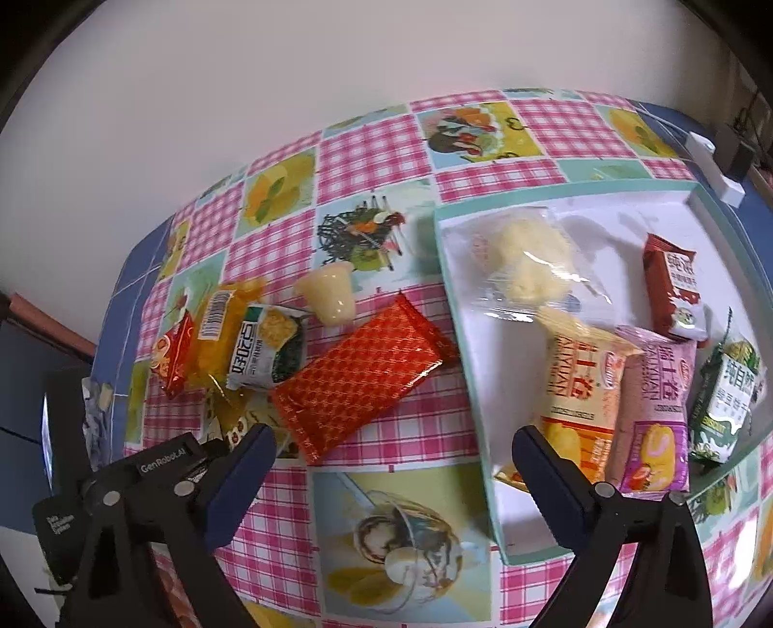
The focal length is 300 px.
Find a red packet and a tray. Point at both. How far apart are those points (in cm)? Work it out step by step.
Red packet: at (366, 374), depth ≈ 18.5 cm
Tray: at (608, 219), depth ≈ 18.4 cm
Gap in the image plane ≈ 23.1 cm
Depth gap = 18.5 - 18.4 = 0.1 cm
Distance = √(gap in the image plane² + depth gap²) = √(23.1² + 0.1²) = 23.1 cm
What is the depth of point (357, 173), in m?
0.281
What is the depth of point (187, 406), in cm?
24.2
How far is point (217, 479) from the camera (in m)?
0.068
